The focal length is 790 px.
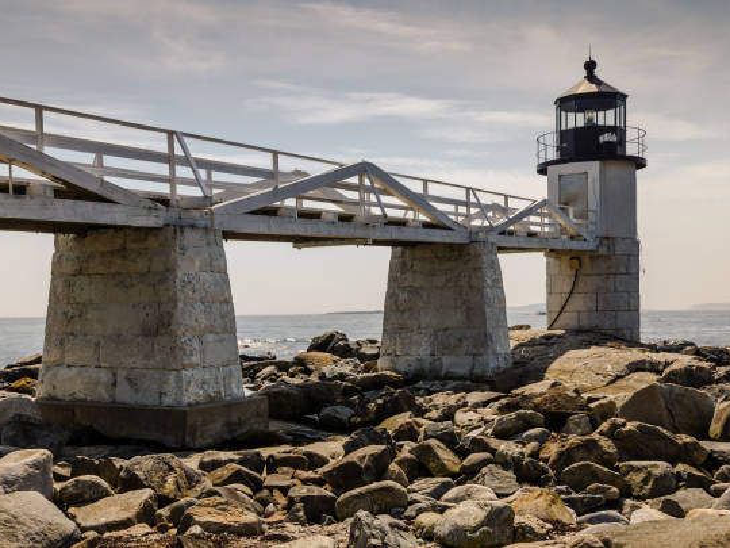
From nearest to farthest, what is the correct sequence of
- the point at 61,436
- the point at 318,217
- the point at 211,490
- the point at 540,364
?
the point at 211,490 < the point at 61,436 < the point at 318,217 < the point at 540,364

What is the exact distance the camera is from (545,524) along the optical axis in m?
7.23

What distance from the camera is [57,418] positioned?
12212 millimetres

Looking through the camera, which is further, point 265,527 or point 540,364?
point 540,364

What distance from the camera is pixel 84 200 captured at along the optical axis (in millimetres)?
10840

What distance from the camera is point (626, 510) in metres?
7.92

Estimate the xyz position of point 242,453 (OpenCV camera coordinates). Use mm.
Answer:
(-1533, 2254, 9914)

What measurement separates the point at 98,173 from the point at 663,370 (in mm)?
12933

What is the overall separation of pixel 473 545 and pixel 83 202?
6775 mm

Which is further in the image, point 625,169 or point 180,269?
point 625,169

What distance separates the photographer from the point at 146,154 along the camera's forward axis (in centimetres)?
1163

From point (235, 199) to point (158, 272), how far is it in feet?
6.45

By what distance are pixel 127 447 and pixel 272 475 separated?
119 inches

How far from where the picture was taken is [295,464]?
9.59 meters

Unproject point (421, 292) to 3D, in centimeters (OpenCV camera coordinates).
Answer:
(135, 46, 1901)

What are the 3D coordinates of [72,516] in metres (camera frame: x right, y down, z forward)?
(-2.67, 2.21, 7.22)

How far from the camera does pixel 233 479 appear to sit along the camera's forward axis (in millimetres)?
8554

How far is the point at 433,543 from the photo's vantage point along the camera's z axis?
702cm

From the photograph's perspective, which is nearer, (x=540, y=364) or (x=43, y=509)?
(x=43, y=509)

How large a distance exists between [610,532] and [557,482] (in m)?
2.52

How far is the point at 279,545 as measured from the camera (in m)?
6.52

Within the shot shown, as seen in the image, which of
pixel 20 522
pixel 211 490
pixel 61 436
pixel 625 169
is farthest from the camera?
pixel 625 169

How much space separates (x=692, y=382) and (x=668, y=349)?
25.0 ft
